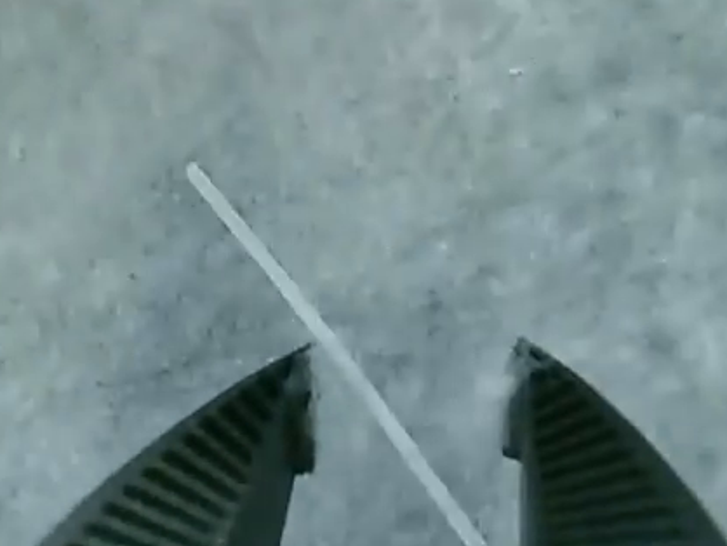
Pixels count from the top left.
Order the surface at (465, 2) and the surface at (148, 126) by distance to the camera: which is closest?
The closer one is the surface at (465, 2).
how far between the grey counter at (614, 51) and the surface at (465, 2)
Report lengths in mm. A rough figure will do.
It's about 34 millimeters.
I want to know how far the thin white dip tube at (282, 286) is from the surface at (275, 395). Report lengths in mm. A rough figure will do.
I'd say 56 millimeters.
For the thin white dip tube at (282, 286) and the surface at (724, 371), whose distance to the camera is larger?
The thin white dip tube at (282, 286) is deeper.
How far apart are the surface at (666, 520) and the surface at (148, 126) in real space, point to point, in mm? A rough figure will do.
I'd say 156 millimeters.
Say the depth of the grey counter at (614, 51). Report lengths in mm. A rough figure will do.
Somewhere near 151 millimeters.
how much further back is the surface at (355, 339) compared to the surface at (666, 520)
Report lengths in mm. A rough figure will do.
That's about 72 millimeters.
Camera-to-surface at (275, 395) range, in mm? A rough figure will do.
It's roughly 121 millimeters from the lens.
